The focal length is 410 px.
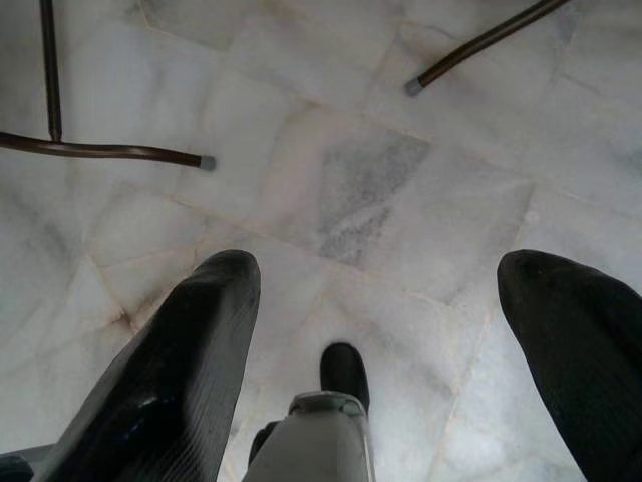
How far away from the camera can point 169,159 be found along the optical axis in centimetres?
68.1

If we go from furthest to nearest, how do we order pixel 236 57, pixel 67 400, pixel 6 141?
pixel 236 57 → pixel 67 400 → pixel 6 141

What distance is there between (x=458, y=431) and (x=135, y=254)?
2.015 feet

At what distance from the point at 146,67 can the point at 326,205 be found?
47.8 cm

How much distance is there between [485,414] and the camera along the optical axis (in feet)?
2.02

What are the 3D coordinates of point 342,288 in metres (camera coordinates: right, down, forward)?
(0.032, 0.086, 0.671)

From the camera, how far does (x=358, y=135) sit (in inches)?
28.41

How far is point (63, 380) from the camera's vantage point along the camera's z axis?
700 millimetres

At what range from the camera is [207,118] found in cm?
76.5

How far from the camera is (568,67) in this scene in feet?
2.33

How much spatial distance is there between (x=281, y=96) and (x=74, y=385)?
629 millimetres

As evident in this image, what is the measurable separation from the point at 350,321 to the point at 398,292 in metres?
0.09

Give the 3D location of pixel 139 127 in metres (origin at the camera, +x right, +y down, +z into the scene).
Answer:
(-0.355, -0.213, 0.783)

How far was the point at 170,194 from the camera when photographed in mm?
741

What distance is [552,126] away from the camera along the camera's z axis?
692 millimetres

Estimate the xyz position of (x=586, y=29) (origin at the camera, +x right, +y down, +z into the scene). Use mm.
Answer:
(471, -371, 724)

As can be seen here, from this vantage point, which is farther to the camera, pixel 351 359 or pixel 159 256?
pixel 159 256

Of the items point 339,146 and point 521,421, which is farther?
point 339,146

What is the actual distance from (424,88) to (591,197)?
13.10 inches

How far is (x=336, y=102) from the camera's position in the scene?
740 mm

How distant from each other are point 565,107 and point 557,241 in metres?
0.24

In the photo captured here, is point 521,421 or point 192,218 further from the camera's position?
point 192,218

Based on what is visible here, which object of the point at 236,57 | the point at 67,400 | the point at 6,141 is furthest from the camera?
the point at 236,57
